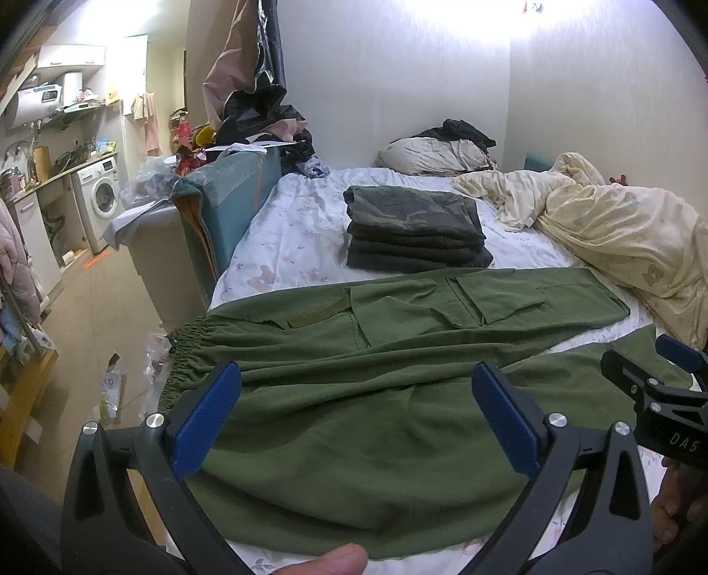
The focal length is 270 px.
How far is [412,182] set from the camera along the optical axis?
117.3cm

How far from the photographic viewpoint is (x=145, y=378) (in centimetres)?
74.2

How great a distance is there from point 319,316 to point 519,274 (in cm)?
43.6

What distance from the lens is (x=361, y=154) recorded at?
146.4cm

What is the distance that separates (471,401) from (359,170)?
1305 millimetres

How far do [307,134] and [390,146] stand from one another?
497mm

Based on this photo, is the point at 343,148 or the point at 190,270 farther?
the point at 343,148

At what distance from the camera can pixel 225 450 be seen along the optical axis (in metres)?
0.21

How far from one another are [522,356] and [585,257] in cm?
52.2

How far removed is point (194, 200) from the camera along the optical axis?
0.39m

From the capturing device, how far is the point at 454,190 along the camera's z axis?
1.15 metres

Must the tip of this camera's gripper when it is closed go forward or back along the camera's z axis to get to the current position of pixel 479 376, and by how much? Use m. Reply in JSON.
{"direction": "back", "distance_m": 0.027}

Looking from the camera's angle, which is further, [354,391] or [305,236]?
[305,236]

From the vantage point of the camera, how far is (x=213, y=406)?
0.279 feet

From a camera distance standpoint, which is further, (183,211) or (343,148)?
(343,148)

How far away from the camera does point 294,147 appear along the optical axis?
3.729 ft

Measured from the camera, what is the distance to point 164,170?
632 millimetres

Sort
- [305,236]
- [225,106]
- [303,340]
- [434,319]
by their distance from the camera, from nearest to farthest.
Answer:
1. [303,340]
2. [434,319]
3. [305,236]
4. [225,106]

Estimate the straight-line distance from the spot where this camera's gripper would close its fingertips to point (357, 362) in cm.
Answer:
19.9

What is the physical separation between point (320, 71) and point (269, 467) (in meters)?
1.65

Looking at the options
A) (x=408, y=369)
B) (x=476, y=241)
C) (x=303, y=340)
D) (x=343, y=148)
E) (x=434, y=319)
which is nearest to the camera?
(x=408, y=369)

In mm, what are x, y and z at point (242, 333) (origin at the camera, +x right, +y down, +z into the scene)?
(-161, 70, 363)

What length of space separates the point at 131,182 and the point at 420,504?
1.07 metres

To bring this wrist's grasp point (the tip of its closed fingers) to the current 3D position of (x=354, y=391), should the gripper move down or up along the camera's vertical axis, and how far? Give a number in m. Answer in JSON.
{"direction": "down", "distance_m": 0.075}

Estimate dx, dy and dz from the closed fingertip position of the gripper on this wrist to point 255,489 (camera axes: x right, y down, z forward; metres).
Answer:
(-0.090, 0.150, 0.051)

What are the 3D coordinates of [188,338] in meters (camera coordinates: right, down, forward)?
(-0.245, 0.080, 0.342)

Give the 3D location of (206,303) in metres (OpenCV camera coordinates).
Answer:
(-0.319, 0.042, 0.524)
